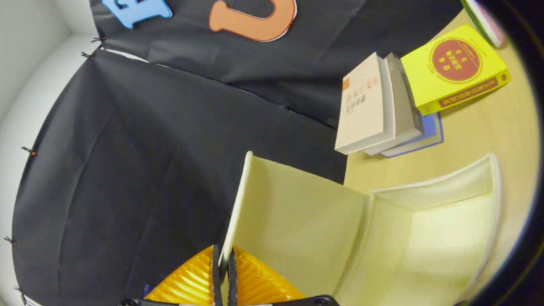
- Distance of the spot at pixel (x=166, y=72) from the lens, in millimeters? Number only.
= 909
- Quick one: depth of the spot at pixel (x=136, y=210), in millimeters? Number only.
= 718
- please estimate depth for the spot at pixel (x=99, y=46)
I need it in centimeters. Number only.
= 84.6
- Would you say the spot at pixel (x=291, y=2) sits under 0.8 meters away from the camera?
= Yes.
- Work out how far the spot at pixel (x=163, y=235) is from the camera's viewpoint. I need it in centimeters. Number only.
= 72.9
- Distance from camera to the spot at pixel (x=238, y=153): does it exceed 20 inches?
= Yes.
